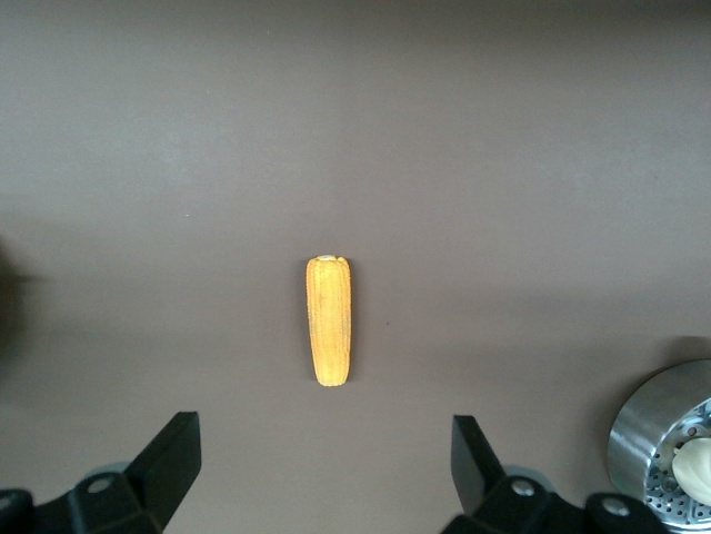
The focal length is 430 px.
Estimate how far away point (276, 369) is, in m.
0.550
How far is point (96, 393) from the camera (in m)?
0.564
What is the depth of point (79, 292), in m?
0.545
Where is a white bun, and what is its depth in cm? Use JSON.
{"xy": [694, 468], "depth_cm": 51.0}
